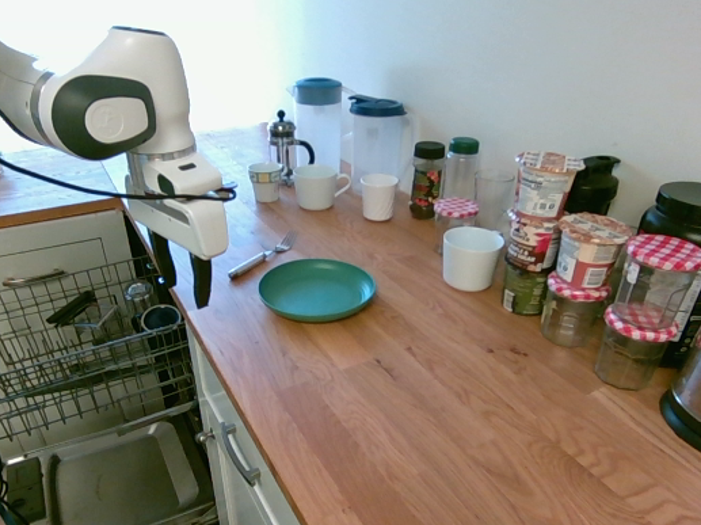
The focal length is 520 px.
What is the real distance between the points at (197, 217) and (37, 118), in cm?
19.1
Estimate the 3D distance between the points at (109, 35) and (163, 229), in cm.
23.6
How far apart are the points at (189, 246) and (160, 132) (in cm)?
14.0
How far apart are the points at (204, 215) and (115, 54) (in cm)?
18.9
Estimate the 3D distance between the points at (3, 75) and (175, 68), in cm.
18.3
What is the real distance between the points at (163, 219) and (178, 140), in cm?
11.3
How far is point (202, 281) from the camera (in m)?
0.72
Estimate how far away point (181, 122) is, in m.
0.63
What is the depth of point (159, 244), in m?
0.76
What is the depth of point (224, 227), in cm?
65.8
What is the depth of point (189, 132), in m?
0.65
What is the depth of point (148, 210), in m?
0.72
